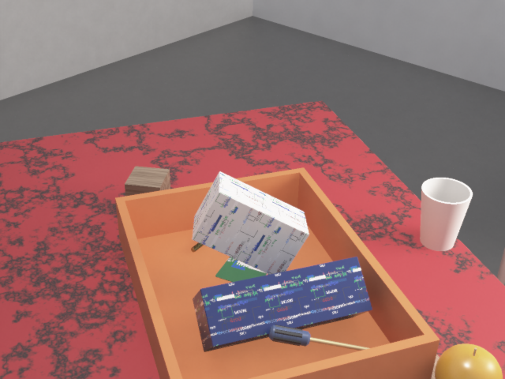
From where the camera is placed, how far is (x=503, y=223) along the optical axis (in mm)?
2652

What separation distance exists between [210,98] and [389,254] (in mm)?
2680

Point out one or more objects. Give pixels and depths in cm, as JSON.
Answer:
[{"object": "screwdriver", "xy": [302, 338], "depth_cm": 77.6}]

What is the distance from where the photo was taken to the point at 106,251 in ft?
3.309

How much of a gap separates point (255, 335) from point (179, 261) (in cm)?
23.6

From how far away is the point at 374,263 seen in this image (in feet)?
2.866

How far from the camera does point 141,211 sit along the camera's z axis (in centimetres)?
100.7

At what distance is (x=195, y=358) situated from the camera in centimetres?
82.5

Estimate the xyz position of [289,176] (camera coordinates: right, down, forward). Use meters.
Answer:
(0.058, -0.020, 1.063)

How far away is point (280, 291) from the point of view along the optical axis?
810mm

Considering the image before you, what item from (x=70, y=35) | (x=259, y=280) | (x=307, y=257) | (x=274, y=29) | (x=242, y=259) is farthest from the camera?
(x=274, y=29)

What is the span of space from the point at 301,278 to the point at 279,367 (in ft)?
0.361

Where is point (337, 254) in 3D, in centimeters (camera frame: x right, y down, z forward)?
(12.2, 9.4, 97.2)

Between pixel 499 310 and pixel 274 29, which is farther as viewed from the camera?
pixel 274 29

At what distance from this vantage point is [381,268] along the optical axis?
86.6 cm

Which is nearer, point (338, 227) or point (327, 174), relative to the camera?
point (338, 227)

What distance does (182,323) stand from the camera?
34.53 inches

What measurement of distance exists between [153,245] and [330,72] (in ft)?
10.063
